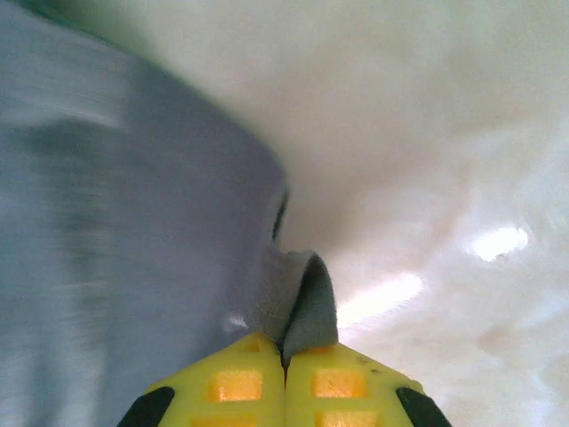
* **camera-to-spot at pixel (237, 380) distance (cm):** 7.0
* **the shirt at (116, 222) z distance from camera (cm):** 11.4
